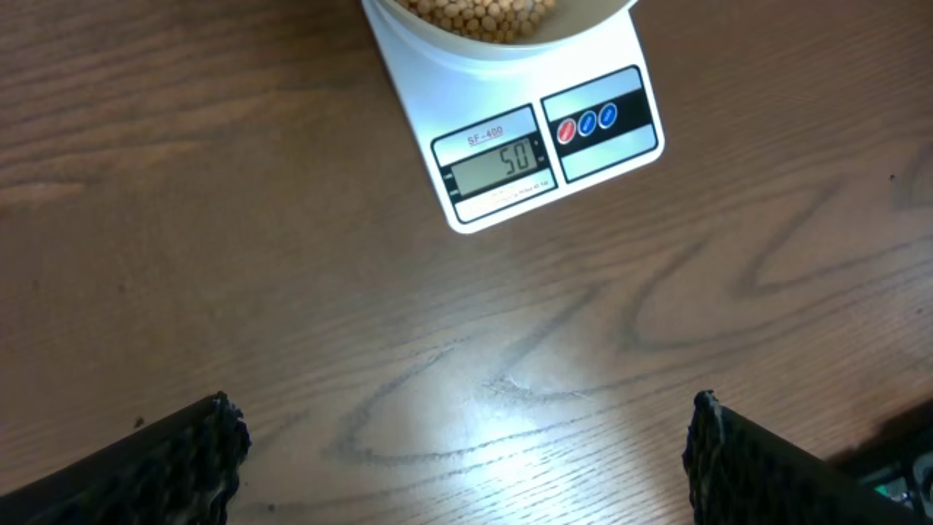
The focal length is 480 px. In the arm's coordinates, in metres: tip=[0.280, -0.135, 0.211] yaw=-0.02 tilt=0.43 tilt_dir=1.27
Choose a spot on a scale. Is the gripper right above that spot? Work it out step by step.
Scale: pixel (535, 124)
Going straight down, the gripper lands at: (426, 299)
Gap right in the image ≈ 0.065 m
Gap up in the image ≈ 0.110 m
Image right, in the arm's axes = (cos(yaw), sin(yaw)) = (cos(-0.02), sin(-0.02)) = (1.000, -0.020)
Image up, in the arm's axes = (-sin(yaw), cos(yaw)) = (0.020, 1.000)
Move = gap right × image right + gap up × image up = 0.065 × (1.000, -0.020) + 0.110 × (0.020, 1.000) = (0.067, 0.109) m
New position = tip + move = (0.280, -0.135) + (0.067, 0.109) = (0.347, -0.026) m
Distance to move = √(0.067² + 0.109²) = 0.128 m
Lined up (within 0.02 m)? 0.128 ≥ 0.02, so no
